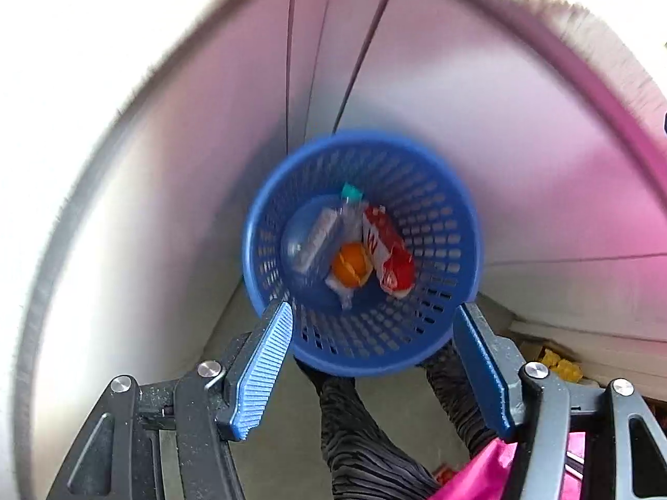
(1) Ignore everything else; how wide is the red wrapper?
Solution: roughly 5.2 centimetres
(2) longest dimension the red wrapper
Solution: roughly 14.2 centimetres
